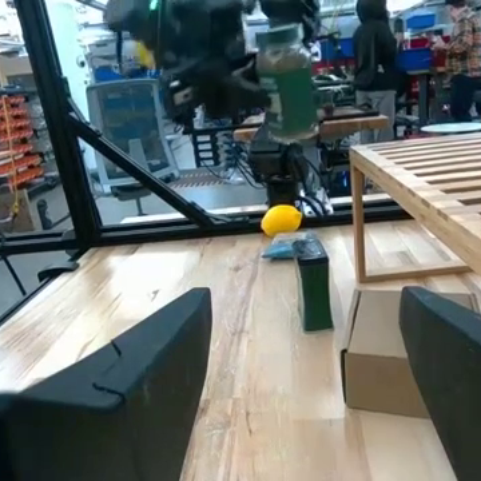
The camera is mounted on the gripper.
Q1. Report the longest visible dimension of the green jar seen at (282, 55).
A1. 105 mm

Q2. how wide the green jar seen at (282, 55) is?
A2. 47 mm

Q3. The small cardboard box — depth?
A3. 325 mm

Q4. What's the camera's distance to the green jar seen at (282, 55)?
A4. 403 mm

